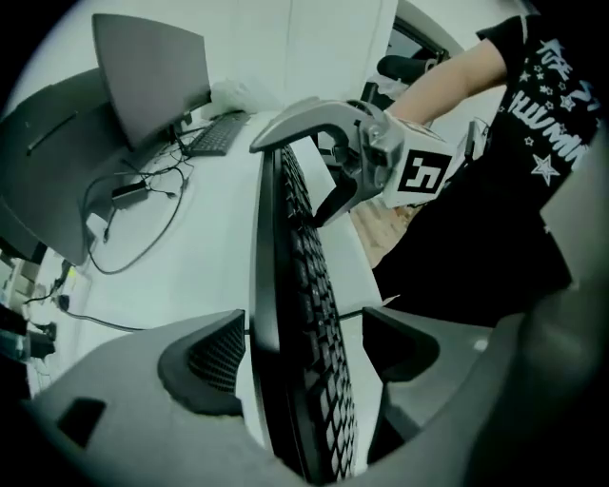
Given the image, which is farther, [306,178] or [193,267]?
[306,178]

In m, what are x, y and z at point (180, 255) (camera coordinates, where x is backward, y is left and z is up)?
(-0.184, 0.196, -0.023)

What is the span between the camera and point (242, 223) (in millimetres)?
232

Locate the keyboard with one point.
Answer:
(304, 286)

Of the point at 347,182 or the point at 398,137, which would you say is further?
the point at 347,182

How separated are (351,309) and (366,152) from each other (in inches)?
7.58

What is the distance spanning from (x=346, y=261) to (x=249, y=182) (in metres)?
0.258

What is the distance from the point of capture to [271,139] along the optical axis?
112 mm

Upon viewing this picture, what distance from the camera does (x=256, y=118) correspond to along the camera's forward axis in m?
0.591

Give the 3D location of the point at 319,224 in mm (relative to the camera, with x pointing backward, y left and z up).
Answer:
(-225, -22, 27)

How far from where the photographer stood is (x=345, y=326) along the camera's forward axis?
169mm

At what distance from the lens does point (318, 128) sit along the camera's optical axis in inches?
4.52

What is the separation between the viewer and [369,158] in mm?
131

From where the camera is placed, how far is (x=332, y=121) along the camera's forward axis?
0.110m

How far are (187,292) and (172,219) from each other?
5.84 inches

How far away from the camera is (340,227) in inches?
10.00

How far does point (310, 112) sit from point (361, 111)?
51 millimetres

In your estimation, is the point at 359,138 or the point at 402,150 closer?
the point at 402,150
